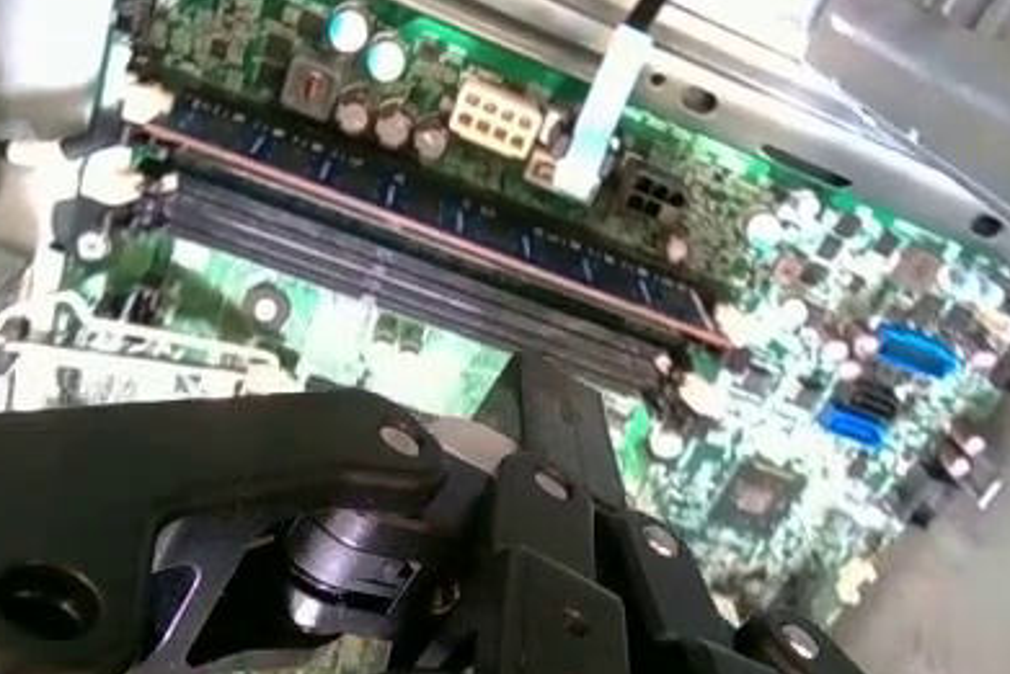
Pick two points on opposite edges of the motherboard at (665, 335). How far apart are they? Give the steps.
Actual size ≈ 24.0 cm
Endpoints: (94, 156), (991, 438)
Size in pixels = √((991 − 94)² + (438 − 156)²) = 940 px
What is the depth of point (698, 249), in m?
0.26
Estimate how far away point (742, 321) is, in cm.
24.9
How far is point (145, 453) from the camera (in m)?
0.09
